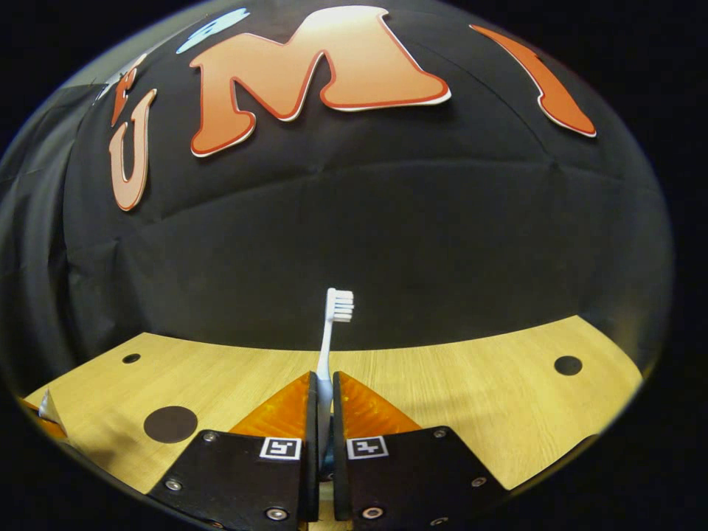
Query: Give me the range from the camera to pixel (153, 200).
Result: I'd say 31.2 centimeters.
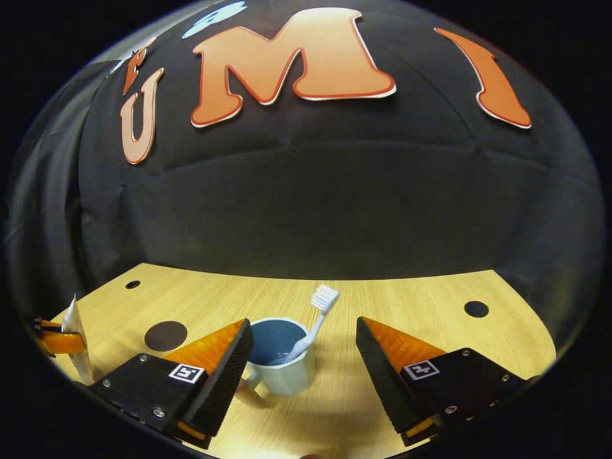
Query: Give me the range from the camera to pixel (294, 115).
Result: I'd say 28.5 centimeters.
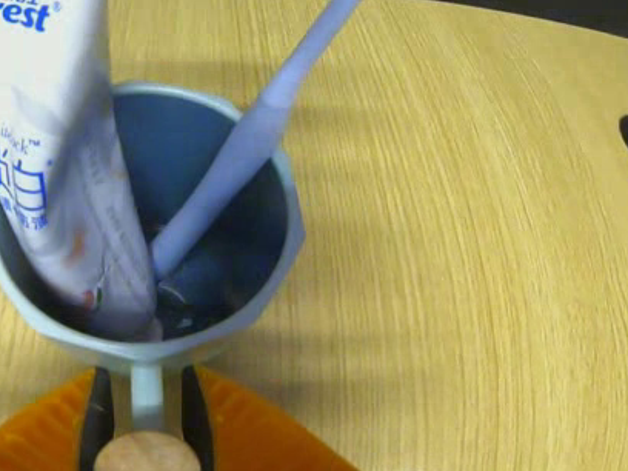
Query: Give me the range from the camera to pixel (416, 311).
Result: I'd say 24.3 centimeters.
